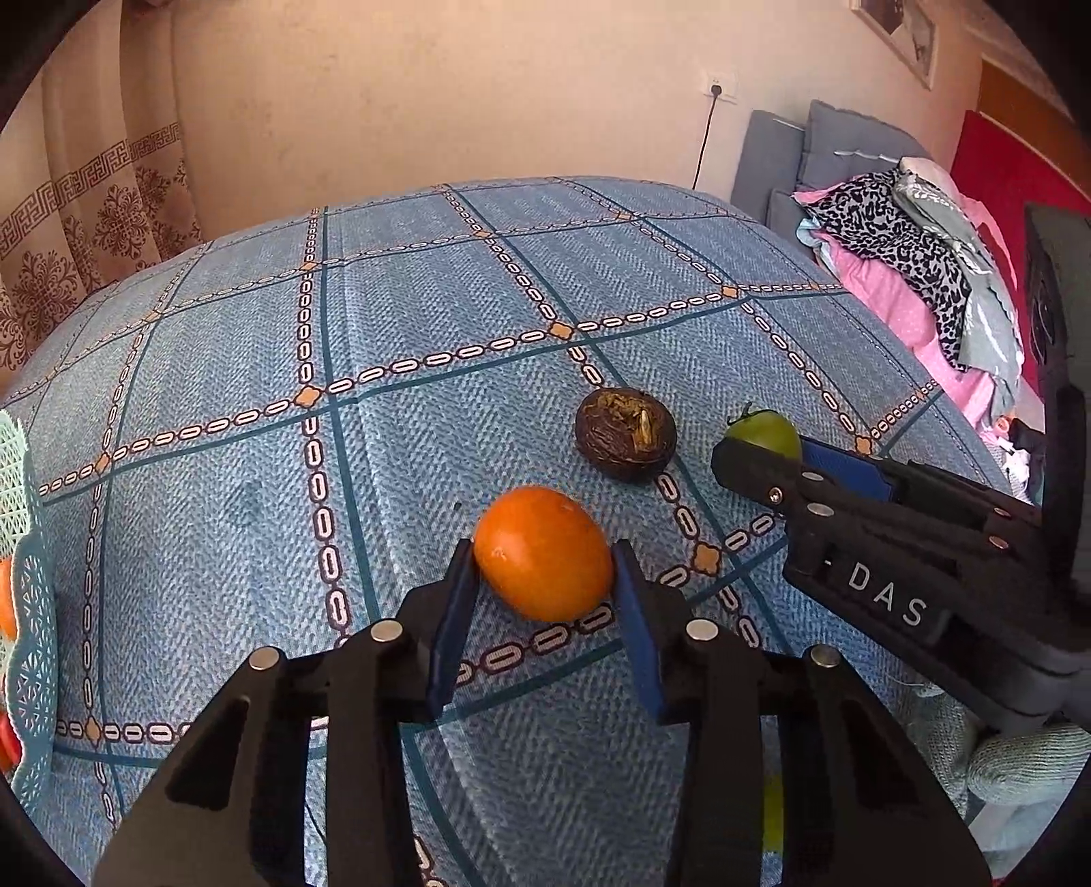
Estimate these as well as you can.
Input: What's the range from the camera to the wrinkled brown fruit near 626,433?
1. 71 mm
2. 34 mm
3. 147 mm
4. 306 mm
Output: 3.
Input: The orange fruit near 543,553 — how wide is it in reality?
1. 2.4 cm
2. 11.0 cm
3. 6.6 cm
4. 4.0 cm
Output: 4.
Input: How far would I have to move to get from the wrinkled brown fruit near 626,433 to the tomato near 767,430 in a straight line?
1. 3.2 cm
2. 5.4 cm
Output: 2.
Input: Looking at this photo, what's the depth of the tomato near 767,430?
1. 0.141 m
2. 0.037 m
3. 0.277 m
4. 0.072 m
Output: 1.
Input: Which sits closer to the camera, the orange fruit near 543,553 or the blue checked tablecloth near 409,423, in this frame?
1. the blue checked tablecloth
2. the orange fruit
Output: 2.
